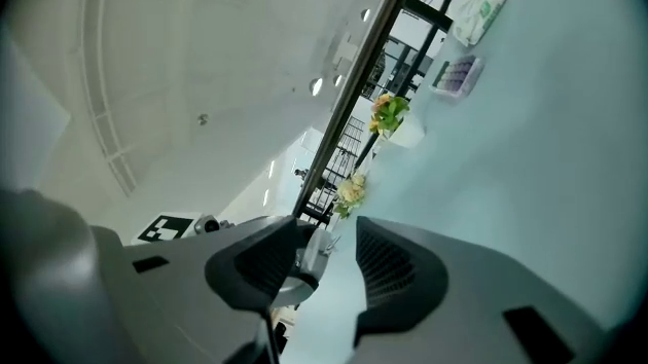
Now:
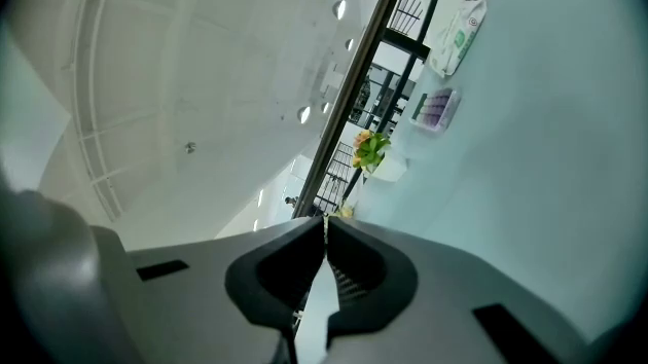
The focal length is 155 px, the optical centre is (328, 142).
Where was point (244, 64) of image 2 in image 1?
[254, 34]
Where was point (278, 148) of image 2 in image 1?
[289, 120]
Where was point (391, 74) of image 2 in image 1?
[408, 48]
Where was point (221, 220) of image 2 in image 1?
[233, 189]
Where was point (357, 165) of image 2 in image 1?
[374, 128]
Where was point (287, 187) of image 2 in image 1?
[297, 159]
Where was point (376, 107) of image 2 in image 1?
[391, 82]
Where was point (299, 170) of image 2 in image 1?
[310, 142]
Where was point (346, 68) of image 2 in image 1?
[360, 40]
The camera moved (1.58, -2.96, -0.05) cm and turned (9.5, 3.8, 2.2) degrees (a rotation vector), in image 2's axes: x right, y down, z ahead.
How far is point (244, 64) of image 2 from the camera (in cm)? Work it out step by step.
In image 1: (254, 34)
Lens distortion: too large to triangulate
Depth by eye: about 289.6 cm
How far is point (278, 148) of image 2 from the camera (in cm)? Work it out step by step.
In image 1: (289, 120)
Lens distortion: small
With the camera's turn undone = (289, 120) rotated by (-9.5, -3.8, -2.2) degrees = (278, 147)
Shift in y = 147 - 148 = -1 px, too small to triangulate
Depth by eye: about 481.9 cm
